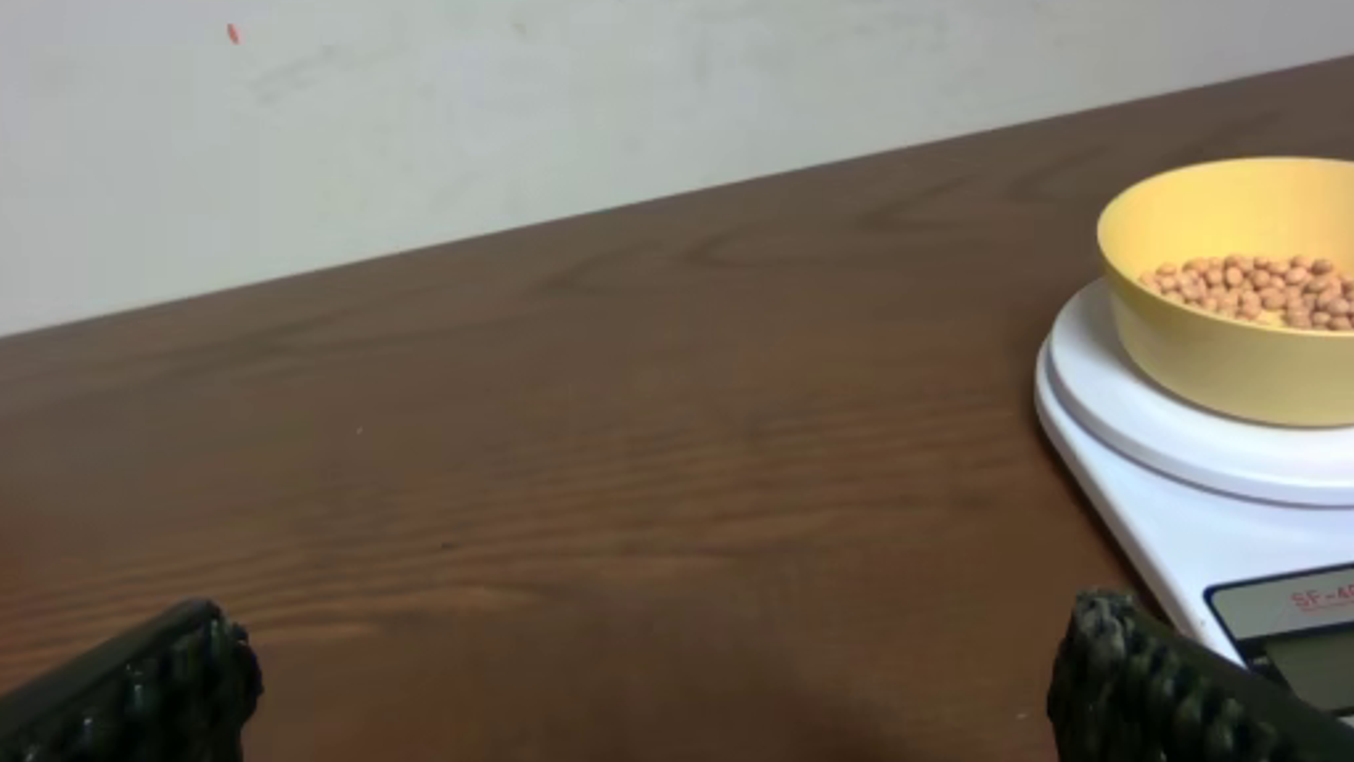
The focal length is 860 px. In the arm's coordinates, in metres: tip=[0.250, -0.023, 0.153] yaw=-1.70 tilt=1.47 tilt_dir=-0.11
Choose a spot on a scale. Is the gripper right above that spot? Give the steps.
Scale: at (1307, 535)
Going straight down, the gripper lands: below the image
Gap right in the image ≈ 0.175 m
Gap up in the image ≈ 0.126 m
Image right, in the arm's axes = (cos(yaw), sin(yaw)) = (cos(-1.70), sin(-1.70)) = (-0.129, -0.992)
Image up, in the arm's axes = (-sin(yaw), cos(yaw)) = (0.992, -0.129)
Move = gap right × image right + gap up × image up = 0.175 × (-0.129, -0.992) + 0.126 × (0.992, -0.129) = (0.102, -0.190) m
New position = tip + move = (0.250, -0.023) + (0.102, -0.190) = (0.352, -0.213) m
Length of the move = √(0.102² + (-0.190)²) = 0.216 m
Lined up (within 0.02 m)? 0.216 ≥ 0.02, so no
